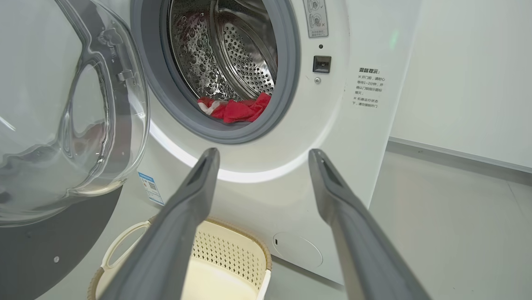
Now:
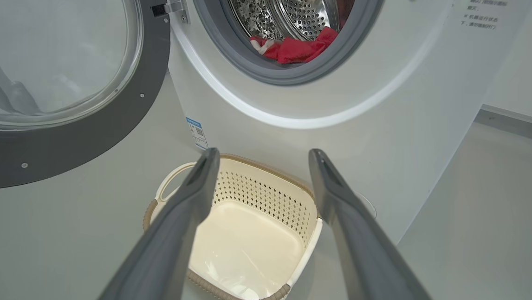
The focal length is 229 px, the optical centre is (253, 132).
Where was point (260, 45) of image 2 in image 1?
[207, 106]
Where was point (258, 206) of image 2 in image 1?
[214, 260]
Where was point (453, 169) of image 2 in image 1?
[391, 202]
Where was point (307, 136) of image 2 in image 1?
[253, 189]
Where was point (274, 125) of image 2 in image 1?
[223, 179]
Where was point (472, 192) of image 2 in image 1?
[409, 222]
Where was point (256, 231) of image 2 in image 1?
[214, 288]
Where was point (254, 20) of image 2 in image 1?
[204, 78]
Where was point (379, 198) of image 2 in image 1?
[322, 242]
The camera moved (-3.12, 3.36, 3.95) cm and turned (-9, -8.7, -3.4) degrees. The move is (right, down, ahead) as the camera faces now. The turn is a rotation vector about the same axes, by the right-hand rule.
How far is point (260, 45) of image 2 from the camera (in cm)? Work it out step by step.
Same point in image 1: (207, 106)
Lens distortion: small
Corrected for the turn = (207, 106) rotated by (9, 8.7, 3.4) degrees = (244, 68)
Disparity in y = 68 − 45 = 23 px
Pixels from centre = 68 − 132 = -64 px
Depth = (focal length × move down − pixels from centre × move ahead) ÷ disparity = (229 × 3.36 − (-64) × 3.95) ÷ 23 = (769.44 − (-252.8)) ÷ 23 = 1022.24 ÷ 23 = 44.4 cm
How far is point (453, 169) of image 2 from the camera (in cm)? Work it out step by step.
Same point in image 1: (391, 202)
Lens distortion: too large to triangulate
Depth by eye ≈ 58.2 cm
